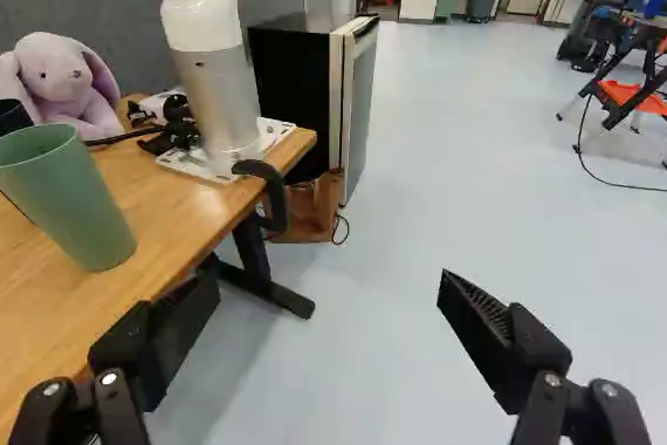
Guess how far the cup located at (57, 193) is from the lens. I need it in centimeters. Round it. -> Roughly 28 centimeters from the viewpoint.
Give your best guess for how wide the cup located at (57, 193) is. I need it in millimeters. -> About 88 millimeters.
